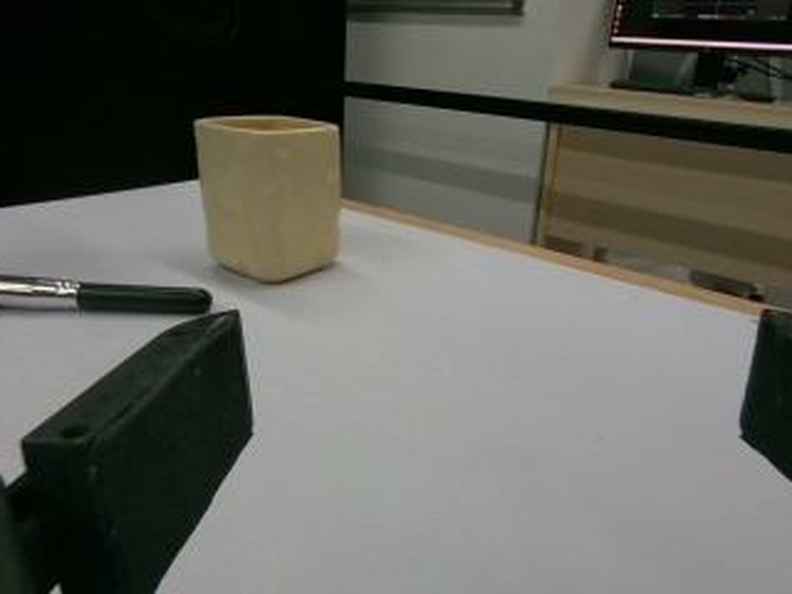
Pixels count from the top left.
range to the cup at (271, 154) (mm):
358
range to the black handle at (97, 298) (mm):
334
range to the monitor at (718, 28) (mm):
1568
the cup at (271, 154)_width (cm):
10
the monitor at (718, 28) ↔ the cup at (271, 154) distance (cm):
167
